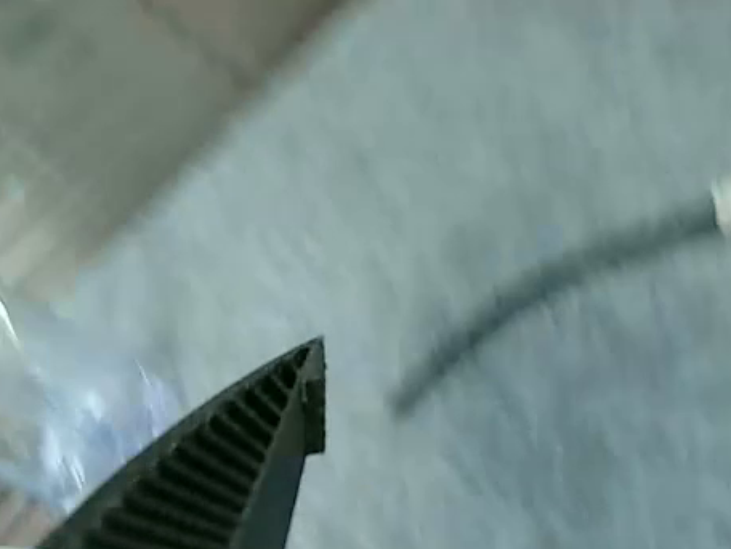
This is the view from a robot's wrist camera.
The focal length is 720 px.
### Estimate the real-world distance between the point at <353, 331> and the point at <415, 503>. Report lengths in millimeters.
roughly 72 millimeters

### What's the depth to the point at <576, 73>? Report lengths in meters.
The depth is 0.291 meters.

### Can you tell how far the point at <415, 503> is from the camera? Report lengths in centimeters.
That's 23.1 centimeters.

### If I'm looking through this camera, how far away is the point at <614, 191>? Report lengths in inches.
The camera is 10.0 inches from the point at <614, 191>.

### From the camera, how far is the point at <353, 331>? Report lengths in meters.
0.279 meters from the camera.

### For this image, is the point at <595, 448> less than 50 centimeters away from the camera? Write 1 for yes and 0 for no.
1

